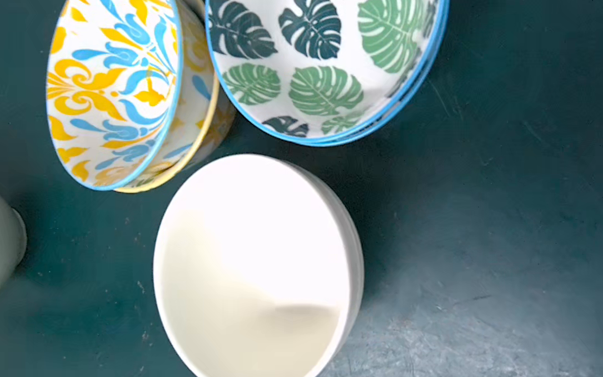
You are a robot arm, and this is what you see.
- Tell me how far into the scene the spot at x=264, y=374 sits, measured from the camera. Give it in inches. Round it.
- about 8 inches
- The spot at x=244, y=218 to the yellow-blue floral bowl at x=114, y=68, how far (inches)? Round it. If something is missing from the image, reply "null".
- about 5 inches
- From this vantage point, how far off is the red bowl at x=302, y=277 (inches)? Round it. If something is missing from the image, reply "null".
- null
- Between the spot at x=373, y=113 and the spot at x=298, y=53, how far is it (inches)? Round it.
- about 3 inches
